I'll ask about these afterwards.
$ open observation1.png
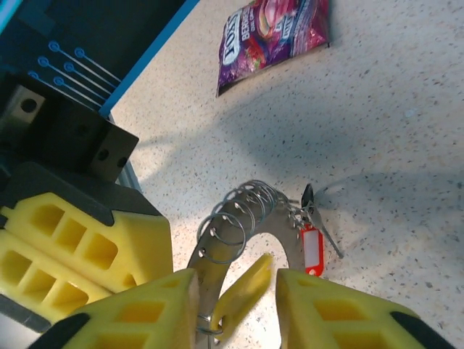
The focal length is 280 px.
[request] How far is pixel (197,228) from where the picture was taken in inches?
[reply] 13.0in
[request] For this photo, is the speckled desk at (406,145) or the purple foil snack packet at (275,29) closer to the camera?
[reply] the speckled desk
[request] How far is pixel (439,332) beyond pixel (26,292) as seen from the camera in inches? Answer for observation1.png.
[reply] 3.2in
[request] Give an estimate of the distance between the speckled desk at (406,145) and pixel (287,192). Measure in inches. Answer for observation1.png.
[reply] 4.3in
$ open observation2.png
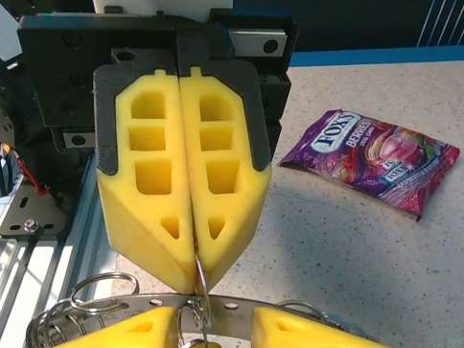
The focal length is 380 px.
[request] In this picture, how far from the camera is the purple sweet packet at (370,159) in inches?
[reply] 16.5in
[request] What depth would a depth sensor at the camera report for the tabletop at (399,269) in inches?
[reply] 13.7in
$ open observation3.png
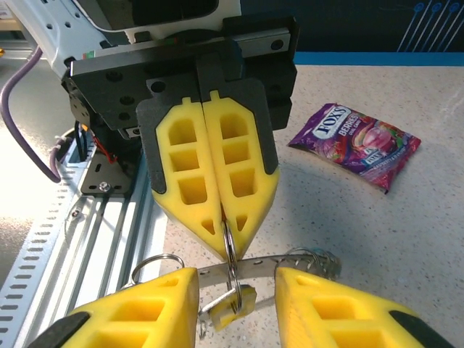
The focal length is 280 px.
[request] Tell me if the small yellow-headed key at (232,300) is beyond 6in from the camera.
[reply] no
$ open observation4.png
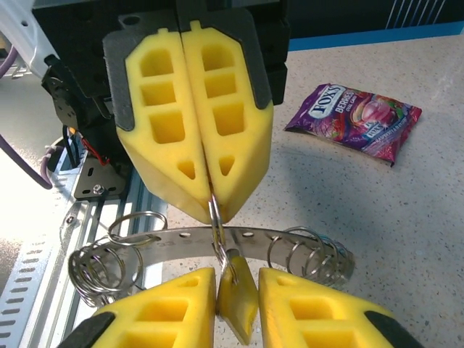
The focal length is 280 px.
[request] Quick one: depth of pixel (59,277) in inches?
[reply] 12.2in
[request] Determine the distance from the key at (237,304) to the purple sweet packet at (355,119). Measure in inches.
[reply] 14.7in
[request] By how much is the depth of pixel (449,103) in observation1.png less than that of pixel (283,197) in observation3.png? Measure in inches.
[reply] 6.7in
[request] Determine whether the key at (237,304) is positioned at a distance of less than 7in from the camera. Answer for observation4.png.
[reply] yes
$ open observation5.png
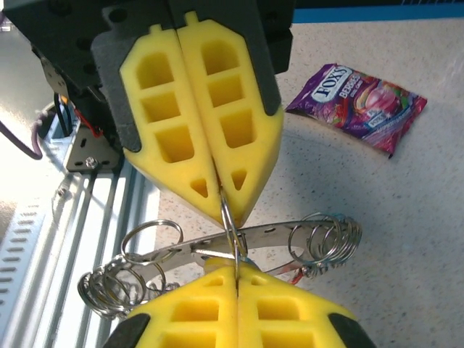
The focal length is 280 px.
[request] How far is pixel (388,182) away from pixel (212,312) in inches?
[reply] 13.9in
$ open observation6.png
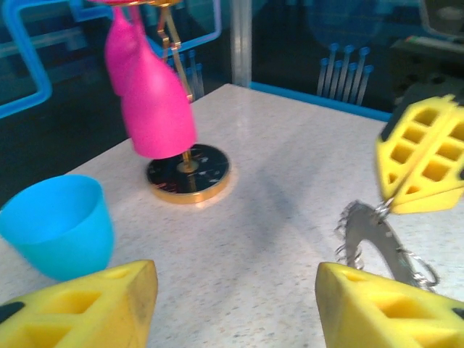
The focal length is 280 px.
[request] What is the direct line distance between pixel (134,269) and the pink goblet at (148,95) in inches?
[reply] 9.8in
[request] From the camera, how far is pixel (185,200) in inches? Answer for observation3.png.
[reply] 4.6in
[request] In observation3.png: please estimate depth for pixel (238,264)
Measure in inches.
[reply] 4.3in
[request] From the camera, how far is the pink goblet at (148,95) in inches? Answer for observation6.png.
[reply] 11.7in
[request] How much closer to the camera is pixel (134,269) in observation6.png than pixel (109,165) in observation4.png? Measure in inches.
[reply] 12.6in
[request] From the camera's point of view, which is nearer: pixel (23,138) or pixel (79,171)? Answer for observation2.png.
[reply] pixel (23,138)
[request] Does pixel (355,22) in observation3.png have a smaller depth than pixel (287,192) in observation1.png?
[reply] no
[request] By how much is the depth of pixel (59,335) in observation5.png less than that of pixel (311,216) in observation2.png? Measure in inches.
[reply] 5.0in
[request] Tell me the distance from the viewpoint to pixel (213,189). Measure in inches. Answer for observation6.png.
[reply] 18.8in
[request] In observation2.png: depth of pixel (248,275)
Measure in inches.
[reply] 13.5in
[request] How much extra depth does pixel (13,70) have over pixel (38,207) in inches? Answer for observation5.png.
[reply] 5.7in
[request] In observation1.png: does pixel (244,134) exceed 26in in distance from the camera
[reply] no
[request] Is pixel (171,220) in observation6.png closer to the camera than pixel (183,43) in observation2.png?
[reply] no
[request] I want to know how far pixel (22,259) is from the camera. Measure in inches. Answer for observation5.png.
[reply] 12.1in
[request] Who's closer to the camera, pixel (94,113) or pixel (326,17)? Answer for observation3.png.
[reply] pixel (94,113)
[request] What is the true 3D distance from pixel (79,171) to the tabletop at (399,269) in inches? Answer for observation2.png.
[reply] 13.6in
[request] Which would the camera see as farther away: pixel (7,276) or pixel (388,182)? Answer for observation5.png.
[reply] pixel (388,182)
